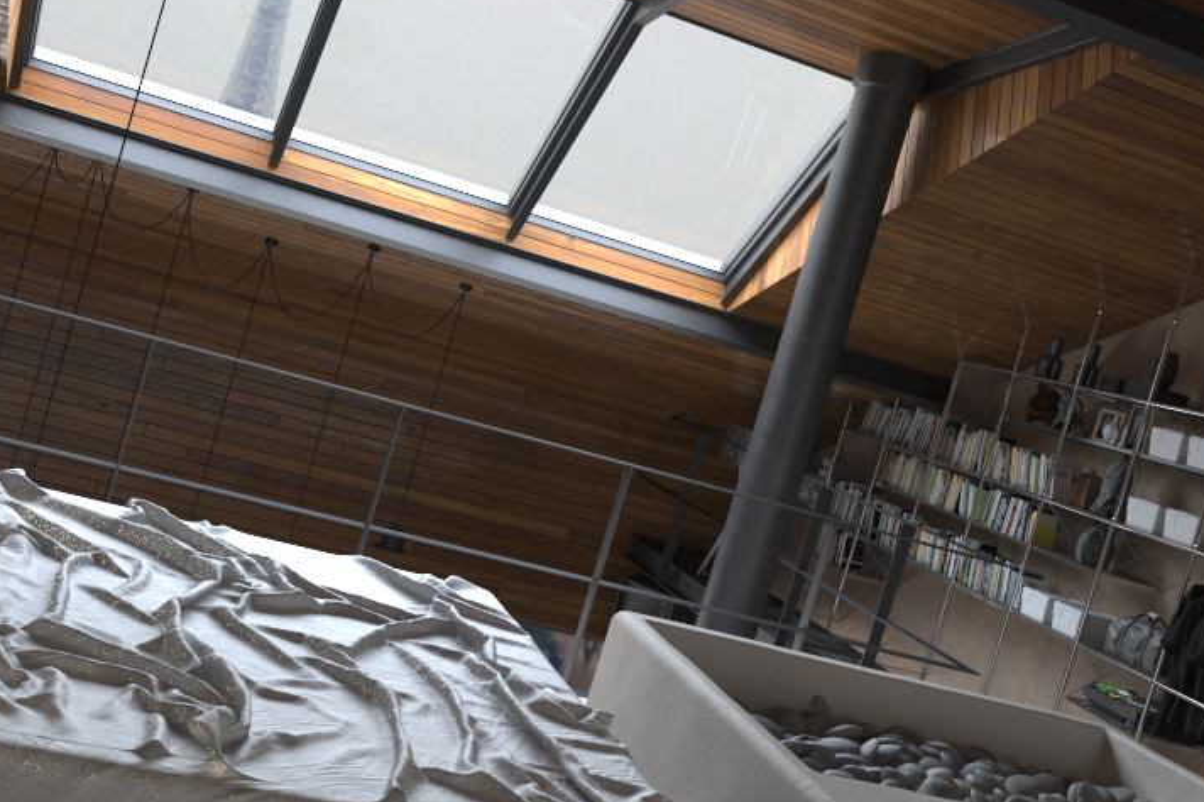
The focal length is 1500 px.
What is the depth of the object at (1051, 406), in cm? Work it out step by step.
Edge pixels: (1027, 400), (1083, 415)
Actual size ~ 29.8 cm
Size in pixels = sqrt((1083 - 1027)**2 + (415 - 400)**2) = 58 px
Depth = focal length * actual size / size in pixels = 1500 * 29.8 / 58 = 770.7 cm
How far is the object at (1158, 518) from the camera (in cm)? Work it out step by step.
Edge pixels: (1126, 510), (1196, 532)
Actual size ~ 33.3 cm
Size in pixels = sqrt((1196 - 1126)**2 + (532 - 510)**2) = 73 px
Depth = focal length * actual size / size in pixels = 1500 * 33.3 / 73 = 684.2 cm
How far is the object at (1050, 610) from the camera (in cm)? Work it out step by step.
Edge pixels: (1020, 603), (1078, 622)
Actual size ~ 29.8 cm
Size in pixels = sqrt((1078 - 1020)**2 + (622 - 603)**2) = 61 px
Depth = focal length * actual size / size in pixels = 1500 * 29.8 / 61 = 732.8 cm
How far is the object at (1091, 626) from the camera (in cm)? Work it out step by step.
Edge pixels: (1052, 611), (1107, 634)
Actual size ~ 28.2 cm
Size in pixels = sqrt((1107 - 1052)**2 + (634 - 611)**2) = 60 px
Depth = focal length * actual size / size in pixels = 1500 * 28.2 / 60 = 705.0 cm
